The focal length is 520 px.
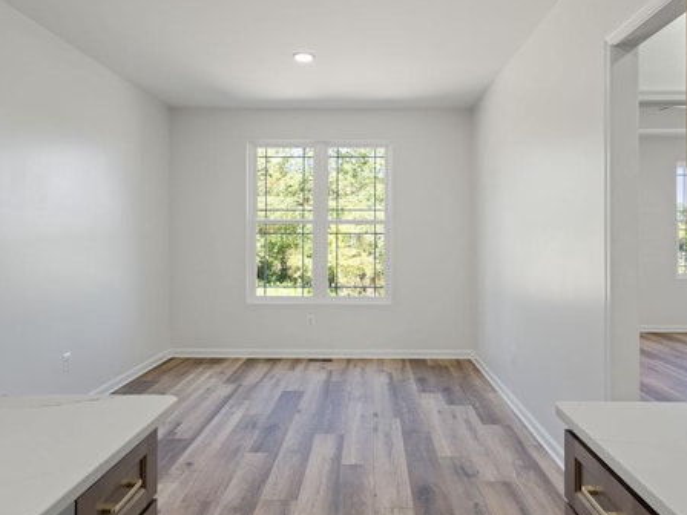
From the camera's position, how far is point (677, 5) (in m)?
1.89

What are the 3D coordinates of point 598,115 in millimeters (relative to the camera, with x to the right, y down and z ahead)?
(1216, -675, 2433)

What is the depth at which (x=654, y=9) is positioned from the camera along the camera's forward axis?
1957mm

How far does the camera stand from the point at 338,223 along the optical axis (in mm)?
5732

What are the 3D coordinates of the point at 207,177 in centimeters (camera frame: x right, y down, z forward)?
(-144, -86, 566)

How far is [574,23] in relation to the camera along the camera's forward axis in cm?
273

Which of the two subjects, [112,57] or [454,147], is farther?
[454,147]

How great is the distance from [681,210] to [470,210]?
333 centimetres

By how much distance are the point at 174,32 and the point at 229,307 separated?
2.96 m

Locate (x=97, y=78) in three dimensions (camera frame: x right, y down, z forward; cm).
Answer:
(-193, -140, 419)

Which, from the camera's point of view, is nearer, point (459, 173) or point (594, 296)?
point (594, 296)

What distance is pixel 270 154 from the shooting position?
5.76 meters

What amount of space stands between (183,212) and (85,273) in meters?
1.76

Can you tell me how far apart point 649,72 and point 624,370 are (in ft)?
11.0

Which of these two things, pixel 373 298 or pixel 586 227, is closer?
pixel 586 227

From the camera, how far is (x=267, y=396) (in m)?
4.30

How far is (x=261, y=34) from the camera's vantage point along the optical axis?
139 inches

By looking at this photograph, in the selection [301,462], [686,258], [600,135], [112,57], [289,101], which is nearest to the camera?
[600,135]

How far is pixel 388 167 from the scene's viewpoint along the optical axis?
5.66 metres

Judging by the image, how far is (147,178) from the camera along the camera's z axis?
5170 millimetres

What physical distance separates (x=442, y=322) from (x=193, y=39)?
3.60m

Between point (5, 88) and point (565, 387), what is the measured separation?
3.64m

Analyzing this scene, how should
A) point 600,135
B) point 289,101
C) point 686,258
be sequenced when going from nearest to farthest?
point 600,135, point 289,101, point 686,258
